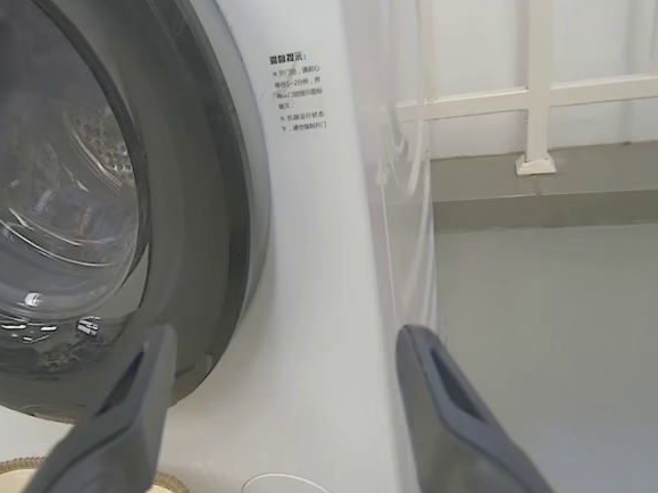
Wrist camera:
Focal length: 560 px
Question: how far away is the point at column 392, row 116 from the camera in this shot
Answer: Maybe 43.7 cm.

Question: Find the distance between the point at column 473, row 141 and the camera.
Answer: It's 119.8 cm away.

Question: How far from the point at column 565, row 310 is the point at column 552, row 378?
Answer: It's about 17.1 cm.

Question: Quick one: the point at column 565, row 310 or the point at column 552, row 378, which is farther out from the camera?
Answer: The point at column 565, row 310 is further.

